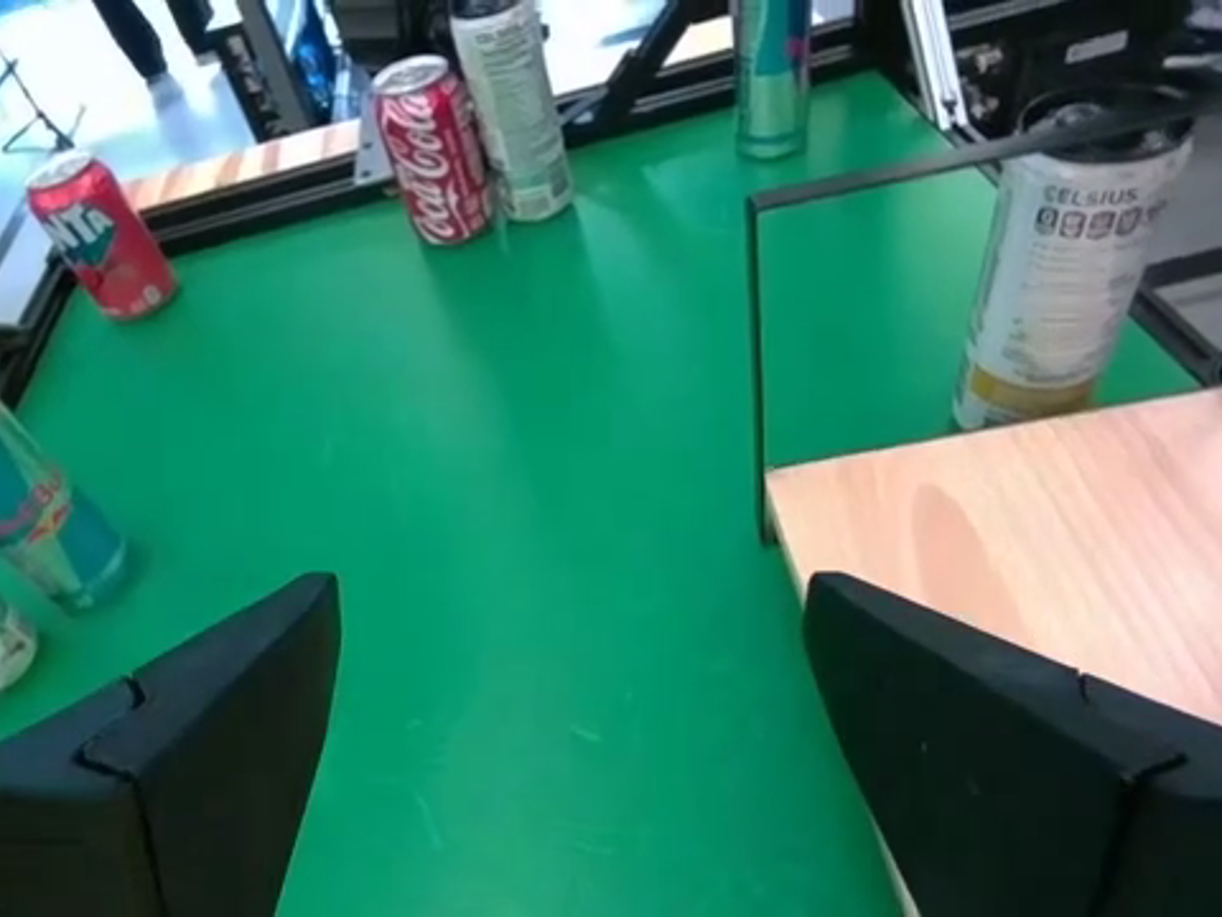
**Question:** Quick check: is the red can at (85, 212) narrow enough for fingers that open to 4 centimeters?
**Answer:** nope

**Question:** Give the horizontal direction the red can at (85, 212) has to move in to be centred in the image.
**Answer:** right

